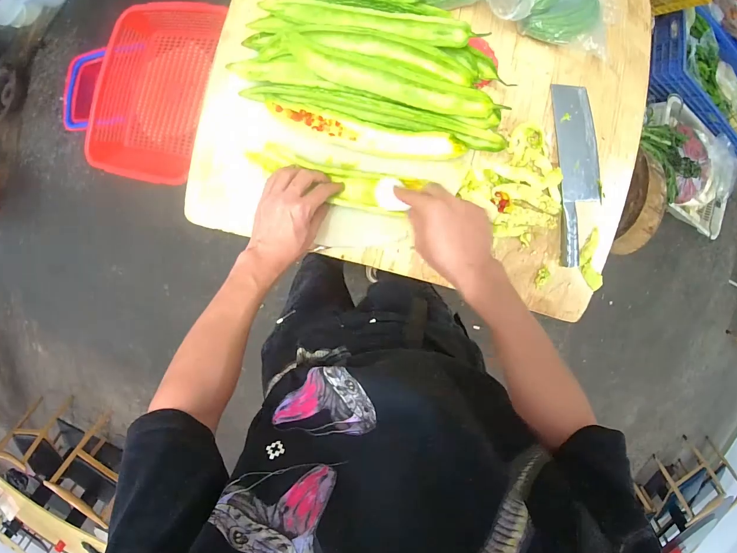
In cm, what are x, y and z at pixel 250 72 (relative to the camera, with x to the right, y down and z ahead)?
(-15.7, -28.8, 42.8)

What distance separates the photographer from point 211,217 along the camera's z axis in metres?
0.57

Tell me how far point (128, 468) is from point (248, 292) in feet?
0.79

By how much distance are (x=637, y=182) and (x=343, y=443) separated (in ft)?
4.00

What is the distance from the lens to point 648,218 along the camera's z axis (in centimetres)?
91.1

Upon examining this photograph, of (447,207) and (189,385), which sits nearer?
(189,385)

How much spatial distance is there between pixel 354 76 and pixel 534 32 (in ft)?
1.06

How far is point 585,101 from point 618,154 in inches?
4.63

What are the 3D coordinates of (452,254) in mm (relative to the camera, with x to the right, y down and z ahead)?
(91, -24, 385)

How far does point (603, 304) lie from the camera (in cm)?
151.2

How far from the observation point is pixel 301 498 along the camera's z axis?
24.5 cm

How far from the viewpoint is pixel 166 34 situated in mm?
667

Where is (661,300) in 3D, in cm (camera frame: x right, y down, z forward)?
(169.0, 10.9, 156.5)

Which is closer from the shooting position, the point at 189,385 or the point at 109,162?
the point at 189,385

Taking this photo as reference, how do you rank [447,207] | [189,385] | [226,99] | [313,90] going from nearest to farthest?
[189,385]
[447,207]
[313,90]
[226,99]

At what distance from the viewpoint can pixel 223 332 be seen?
1.200 feet

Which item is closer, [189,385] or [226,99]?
[189,385]

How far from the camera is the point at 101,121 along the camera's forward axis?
2.203 ft

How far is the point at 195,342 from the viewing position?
0.35 metres

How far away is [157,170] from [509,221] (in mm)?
762

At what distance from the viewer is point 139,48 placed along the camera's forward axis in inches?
25.89

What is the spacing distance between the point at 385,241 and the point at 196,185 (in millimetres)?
332

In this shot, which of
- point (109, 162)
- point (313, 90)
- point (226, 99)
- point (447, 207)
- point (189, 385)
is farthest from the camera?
point (109, 162)
